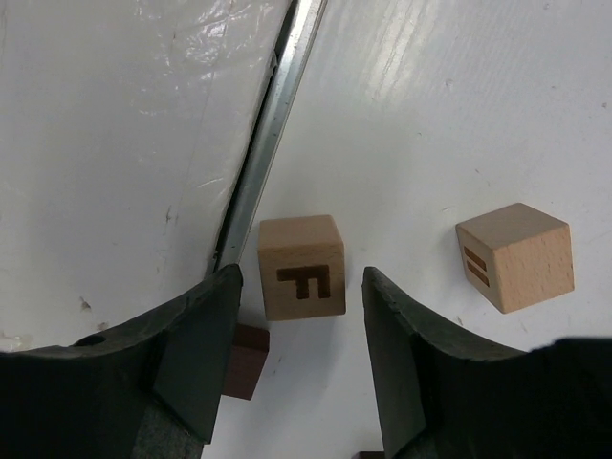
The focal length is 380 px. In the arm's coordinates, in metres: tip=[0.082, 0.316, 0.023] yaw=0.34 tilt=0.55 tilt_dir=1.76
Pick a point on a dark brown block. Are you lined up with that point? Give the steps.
Dark brown block: at (247, 360)
Spot straight below the gripper: (300, 274)
Offset right in the picture ≈ -0.023 m
Offset up in the picture ≈ -0.041 m
Picture right, in the arm's axes = (cos(yaw), sin(yaw)) = (cos(0.34), sin(0.34)) = (0.943, 0.333)
Picture up, in the arm's axes = (-sin(yaw), cos(yaw)) = (-0.333, 0.943)
Move = offset right × picture right + offset up × picture up = -0.023 × (0.943, 0.333) + (-0.041) × (-0.333, 0.943) = (-0.008, -0.046) m
Goal = tip + move = (0.082, 0.316) + (-0.008, -0.046) = (0.074, 0.270) m
Distance to move = √((-0.008)² + (-0.046)²) = 0.047 m
Lined up (within 0.02 m)? 0.047 ≥ 0.02, so no
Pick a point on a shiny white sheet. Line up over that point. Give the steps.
Shiny white sheet: at (116, 143)
Spot straight below the gripper: (300, 274)
Offset right in the picture ≈ -0.066 m
Offset up in the picture ≈ 0.051 m
Picture right, in the arm's axes = (cos(yaw), sin(yaw)) = (cos(0.34), sin(0.34)) = (0.943, 0.333)
Picture up, in the arm's axes = (-sin(yaw), cos(yaw)) = (-0.333, 0.943)
Move = offset right × picture right + offset up × picture up = -0.066 × (0.943, 0.333) + 0.051 × (-0.333, 0.943) = (-0.079, 0.026) m
Goal = tip + move = (0.082, 0.316) + (-0.079, 0.026) = (0.003, 0.342) m
Distance to move = √((-0.079)² + 0.026²) = 0.083 m
Lined up before the move (within 0.02 m)? 0.083 ≥ 0.02, so no
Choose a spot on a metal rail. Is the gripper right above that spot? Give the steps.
Metal rail: at (273, 116)
Spot straight below the gripper: (300, 274)
Offset right in the picture ≈ -0.008 m
Offset up in the picture ≈ 0.060 m
Picture right, in the arm's axes = (cos(yaw), sin(yaw)) = (cos(0.34), sin(0.34)) = (0.943, 0.333)
Picture up, in the arm's axes = (-sin(yaw), cos(yaw)) = (-0.333, 0.943)
Move = offset right × picture right + offset up × picture up = -0.008 × (0.943, 0.333) + 0.060 × (-0.333, 0.943) = (-0.028, 0.054) m
Goal = tip + move = (0.082, 0.316) + (-0.028, 0.054) = (0.054, 0.370) m
Distance to move = √((-0.028)² + 0.054²) = 0.061 m
Lined up (within 0.02 m)? 0.061 ≥ 0.02, so no
